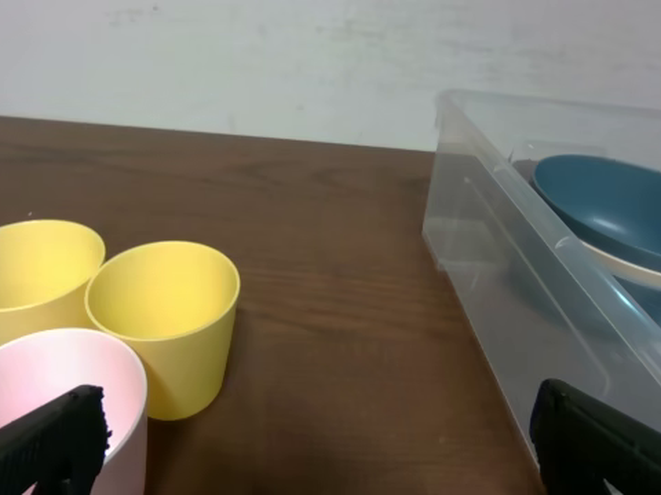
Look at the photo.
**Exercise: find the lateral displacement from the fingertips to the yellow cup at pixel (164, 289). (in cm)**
8.9 centimeters left

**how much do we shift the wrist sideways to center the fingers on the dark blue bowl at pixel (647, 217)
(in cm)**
30.5 centimeters right

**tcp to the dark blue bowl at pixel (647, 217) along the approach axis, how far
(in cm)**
30.2 centimeters

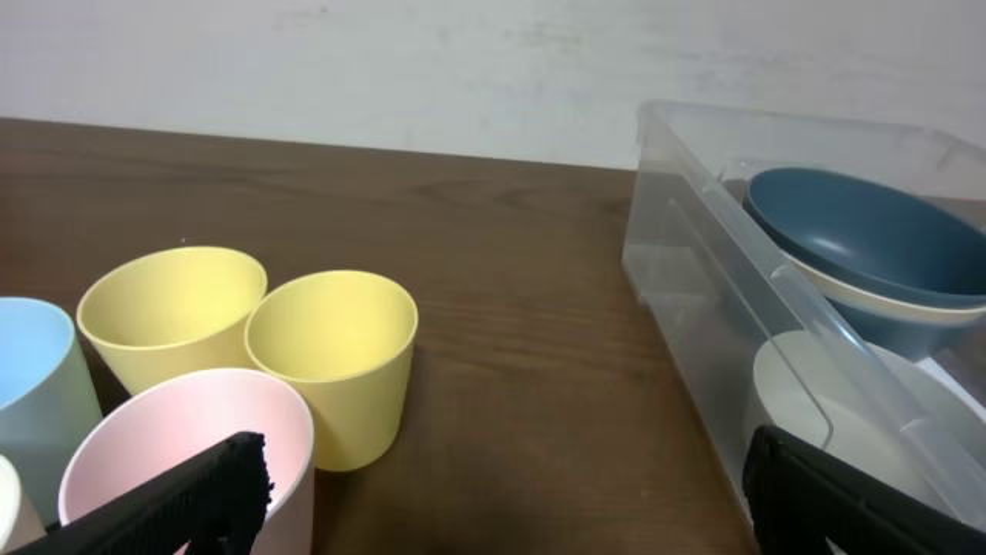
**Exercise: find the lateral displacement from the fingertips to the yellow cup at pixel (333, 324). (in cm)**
8.9 centimeters left

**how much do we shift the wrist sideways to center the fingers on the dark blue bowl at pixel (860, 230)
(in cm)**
29.7 centimeters right

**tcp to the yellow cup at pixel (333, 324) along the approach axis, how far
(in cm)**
16.4 centimeters

